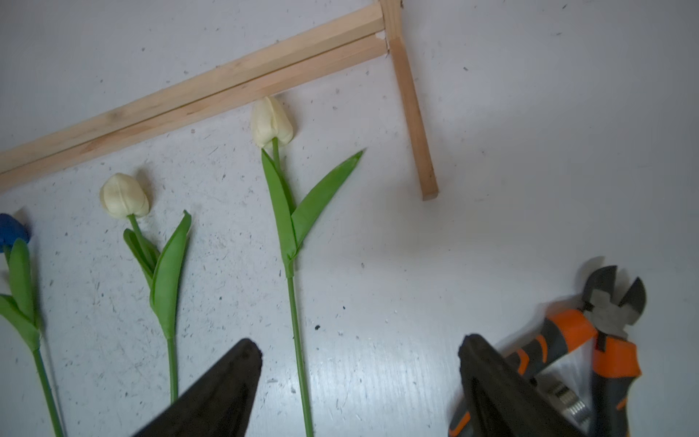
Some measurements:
[request] Width across the cream tulip at (270, 125), please. Measure in inches. Leave out the unit.
[reply] 1.4
[request] Report the point-to-point distance between the tulip stem at (171, 340) and the green stem at (289, 279). Measure in inches. Leave out the unit.
[reply] 5.6
[request] From where this photo was taken, how far away is the tulip stem at (171, 340) in inches? Leave out the unit.
[reply] 9.5
